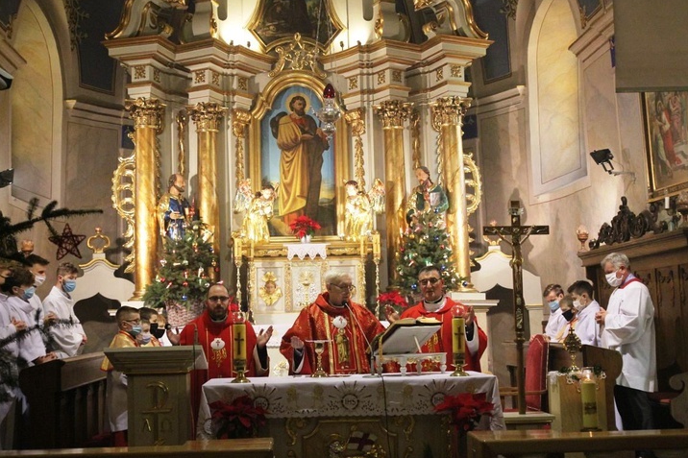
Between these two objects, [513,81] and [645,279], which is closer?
[645,279]

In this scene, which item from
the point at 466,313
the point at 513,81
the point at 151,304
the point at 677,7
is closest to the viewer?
the point at 677,7

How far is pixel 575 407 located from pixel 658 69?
9.34 feet

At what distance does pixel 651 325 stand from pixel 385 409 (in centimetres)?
375

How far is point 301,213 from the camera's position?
14.4 meters

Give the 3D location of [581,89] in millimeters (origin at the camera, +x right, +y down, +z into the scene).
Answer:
(3984, -2334, 13776)

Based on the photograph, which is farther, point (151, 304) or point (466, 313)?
point (151, 304)

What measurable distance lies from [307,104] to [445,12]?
2.91m

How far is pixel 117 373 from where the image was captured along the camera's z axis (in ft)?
22.7

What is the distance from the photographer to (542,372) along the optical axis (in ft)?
23.6

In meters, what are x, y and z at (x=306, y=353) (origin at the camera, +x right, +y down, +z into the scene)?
(-0.29, 0.96, 6.33)

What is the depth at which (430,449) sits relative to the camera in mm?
5405

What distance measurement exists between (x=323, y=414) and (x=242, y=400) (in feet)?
1.77

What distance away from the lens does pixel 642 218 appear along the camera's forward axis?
10.4m

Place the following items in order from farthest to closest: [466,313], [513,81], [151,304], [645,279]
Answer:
[513,81] > [151,304] > [645,279] > [466,313]

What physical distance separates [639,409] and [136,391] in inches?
195

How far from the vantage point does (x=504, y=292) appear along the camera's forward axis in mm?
15259

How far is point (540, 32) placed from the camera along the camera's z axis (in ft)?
49.8

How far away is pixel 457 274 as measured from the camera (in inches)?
546

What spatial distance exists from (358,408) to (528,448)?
72.5 inches

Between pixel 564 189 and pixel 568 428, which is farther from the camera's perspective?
pixel 564 189

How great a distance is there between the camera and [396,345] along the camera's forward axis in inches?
226

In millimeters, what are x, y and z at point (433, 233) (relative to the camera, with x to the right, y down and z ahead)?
(1459, 78, 13350)
